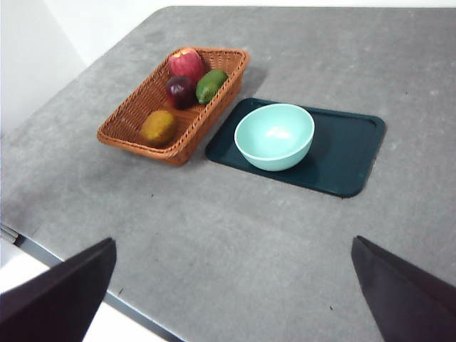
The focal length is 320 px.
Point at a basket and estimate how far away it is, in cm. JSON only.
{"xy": [135, 118], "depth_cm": 63.2}
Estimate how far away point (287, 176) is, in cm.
49.0
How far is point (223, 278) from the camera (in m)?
0.414
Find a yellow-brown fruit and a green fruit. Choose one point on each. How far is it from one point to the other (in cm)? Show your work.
Yellow-brown fruit: at (159, 127), depth ~ 55.0 cm
Green fruit: at (210, 85), depth ~ 59.6 cm
Gap in the image plane ~ 11.8 cm
Depth gap = 59.6 - 55.0 = 4.6 cm
Total distance = sqrt(gap in the image plane**2 + depth gap**2) = sqrt(11.8**2 + 4.6**2) = 12.7 cm
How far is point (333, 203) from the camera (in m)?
0.445
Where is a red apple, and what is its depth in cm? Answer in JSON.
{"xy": [186, 63], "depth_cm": 63.9}
